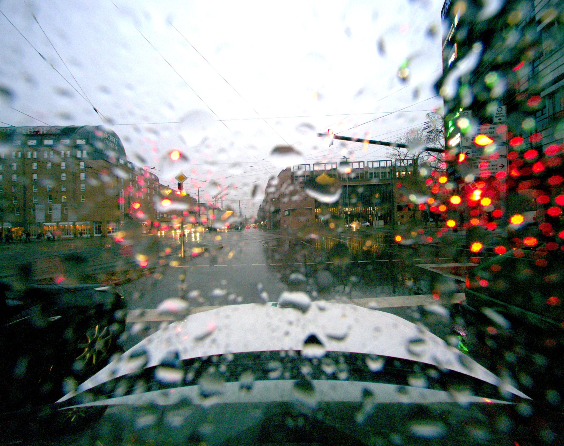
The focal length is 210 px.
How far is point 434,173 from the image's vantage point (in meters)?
13.1

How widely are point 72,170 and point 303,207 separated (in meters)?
60.9

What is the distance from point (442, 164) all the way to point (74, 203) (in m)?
73.3

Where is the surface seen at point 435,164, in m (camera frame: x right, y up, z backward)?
(9.32, 3.51, -13.13)

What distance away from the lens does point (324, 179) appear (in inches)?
2612

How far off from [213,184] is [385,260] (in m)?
8.96

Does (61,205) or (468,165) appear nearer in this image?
(468,165)

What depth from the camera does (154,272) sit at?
6.71m

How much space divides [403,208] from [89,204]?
95616mm

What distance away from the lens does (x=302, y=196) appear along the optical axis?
66710 millimetres

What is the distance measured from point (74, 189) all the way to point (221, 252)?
211 feet

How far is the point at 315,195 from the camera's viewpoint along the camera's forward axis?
66895mm

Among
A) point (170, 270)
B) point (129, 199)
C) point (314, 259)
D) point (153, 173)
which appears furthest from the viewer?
point (129, 199)

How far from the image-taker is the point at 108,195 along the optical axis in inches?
2150

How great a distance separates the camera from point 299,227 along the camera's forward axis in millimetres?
66797

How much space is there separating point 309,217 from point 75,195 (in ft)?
203

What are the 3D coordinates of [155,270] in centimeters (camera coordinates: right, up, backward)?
(-429, -158, -692)

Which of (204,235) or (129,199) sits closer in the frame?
(204,235)

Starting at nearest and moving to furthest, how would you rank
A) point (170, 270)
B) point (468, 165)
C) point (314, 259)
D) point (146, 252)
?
point (170, 270) < point (314, 259) < point (468, 165) < point (146, 252)

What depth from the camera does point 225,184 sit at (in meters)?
11.3

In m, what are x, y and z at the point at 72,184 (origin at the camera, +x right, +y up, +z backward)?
(-53.09, 9.26, -52.56)

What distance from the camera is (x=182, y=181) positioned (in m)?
10.6
